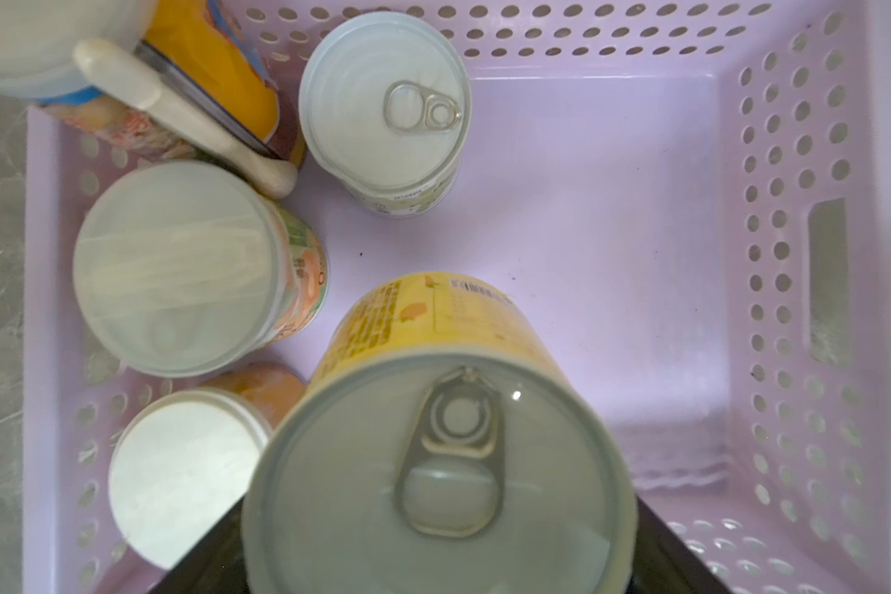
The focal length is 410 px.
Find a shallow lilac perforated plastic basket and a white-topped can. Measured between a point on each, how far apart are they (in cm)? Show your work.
Shallow lilac perforated plastic basket: at (687, 132), depth ~ 24.1 cm
White-topped can: at (386, 84), depth ~ 17.8 cm
Gap across the image ~ 17.0 cm
Depth gap = 24.1 - 17.8 = 6.3 cm
Total distance = sqrt(gap across the image**2 + depth gap**2) = sqrt(17.0**2 + 6.3**2) = 18.1 cm
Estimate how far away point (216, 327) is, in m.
0.151
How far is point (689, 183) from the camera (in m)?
0.240
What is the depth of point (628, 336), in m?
0.238
